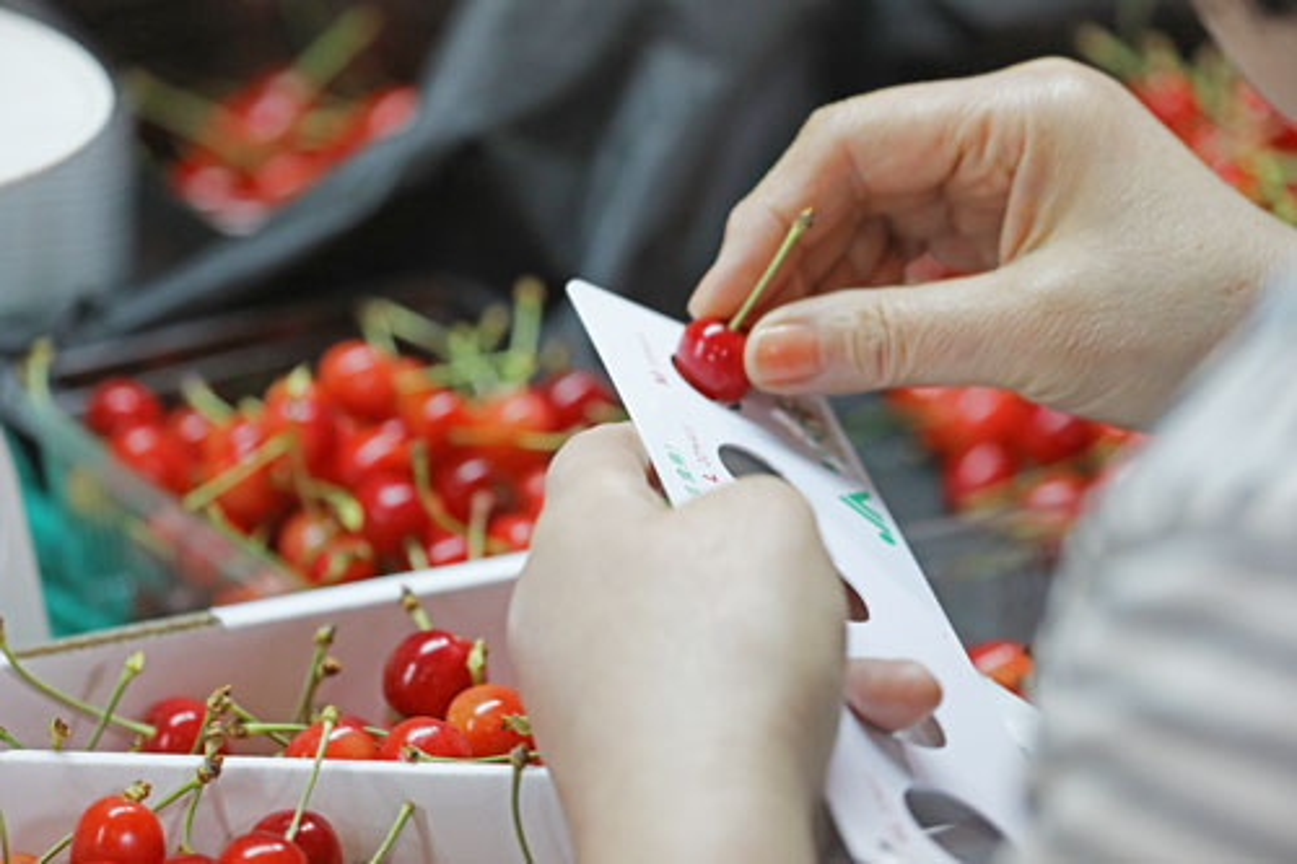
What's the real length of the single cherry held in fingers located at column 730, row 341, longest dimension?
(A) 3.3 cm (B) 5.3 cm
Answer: (B) 5.3 cm
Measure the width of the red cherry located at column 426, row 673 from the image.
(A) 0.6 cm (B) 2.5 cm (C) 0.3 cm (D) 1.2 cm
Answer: (B) 2.5 cm
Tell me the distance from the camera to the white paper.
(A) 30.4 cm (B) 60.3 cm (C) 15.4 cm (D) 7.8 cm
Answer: (B) 60.3 cm
